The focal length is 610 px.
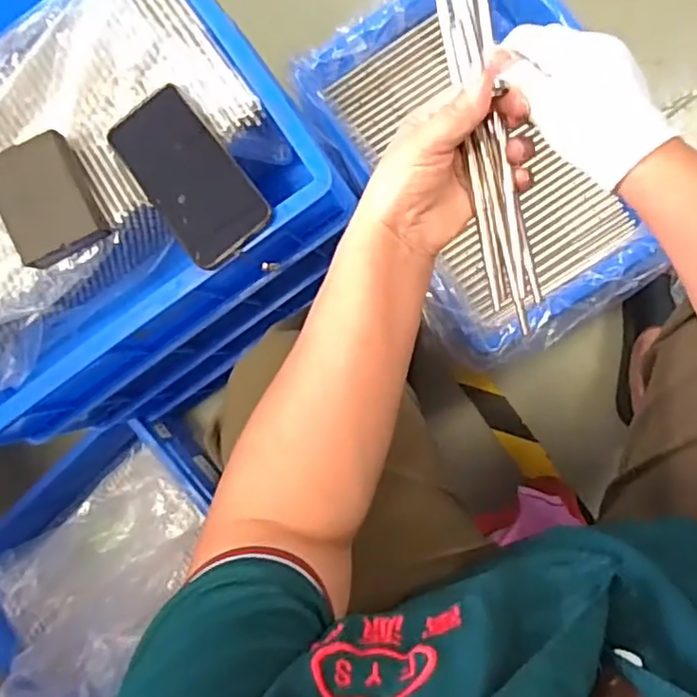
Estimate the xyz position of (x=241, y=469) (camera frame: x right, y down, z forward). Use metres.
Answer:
(-0.061, 0.069, 0.377)

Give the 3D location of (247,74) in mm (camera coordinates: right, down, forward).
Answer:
(-83, -231, 498)

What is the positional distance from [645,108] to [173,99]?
38.2 centimetres

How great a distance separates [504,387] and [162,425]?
475mm

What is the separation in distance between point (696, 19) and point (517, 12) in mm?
323

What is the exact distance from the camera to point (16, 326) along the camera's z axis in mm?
582

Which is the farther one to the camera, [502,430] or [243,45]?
[502,430]

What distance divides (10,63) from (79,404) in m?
0.312

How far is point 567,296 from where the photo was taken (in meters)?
0.638

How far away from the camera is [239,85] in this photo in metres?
0.513

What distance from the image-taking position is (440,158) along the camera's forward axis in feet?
1.164

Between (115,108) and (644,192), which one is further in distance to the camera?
(115,108)

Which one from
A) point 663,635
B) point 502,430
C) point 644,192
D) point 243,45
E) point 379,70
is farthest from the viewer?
point 502,430

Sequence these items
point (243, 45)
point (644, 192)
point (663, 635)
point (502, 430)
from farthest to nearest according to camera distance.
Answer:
point (502, 430), point (243, 45), point (644, 192), point (663, 635)

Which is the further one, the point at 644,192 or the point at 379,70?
the point at 379,70

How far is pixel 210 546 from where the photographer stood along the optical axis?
1.199 ft

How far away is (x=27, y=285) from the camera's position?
21.70 inches

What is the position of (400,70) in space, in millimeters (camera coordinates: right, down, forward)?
(65, -341, 713)

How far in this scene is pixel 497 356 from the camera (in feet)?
2.148

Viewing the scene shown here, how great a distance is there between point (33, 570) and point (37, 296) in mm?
440

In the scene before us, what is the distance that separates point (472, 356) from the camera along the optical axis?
66.4 cm

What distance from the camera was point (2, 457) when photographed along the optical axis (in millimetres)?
1132

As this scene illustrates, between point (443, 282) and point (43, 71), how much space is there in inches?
16.90
